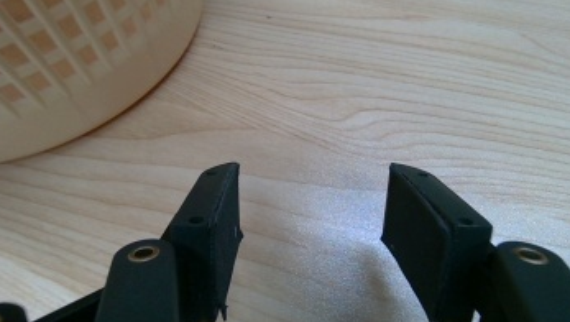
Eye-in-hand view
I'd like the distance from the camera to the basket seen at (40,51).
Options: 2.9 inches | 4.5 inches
4.5 inches
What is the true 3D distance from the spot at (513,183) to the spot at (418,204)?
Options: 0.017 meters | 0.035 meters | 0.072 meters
0.072 meters
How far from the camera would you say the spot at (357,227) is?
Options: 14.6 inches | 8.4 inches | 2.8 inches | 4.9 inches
4.9 inches
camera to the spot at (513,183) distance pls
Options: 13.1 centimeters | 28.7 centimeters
13.1 centimeters
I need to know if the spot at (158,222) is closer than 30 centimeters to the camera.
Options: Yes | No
Yes
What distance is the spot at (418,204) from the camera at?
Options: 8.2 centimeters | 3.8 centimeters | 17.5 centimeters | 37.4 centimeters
8.2 centimeters
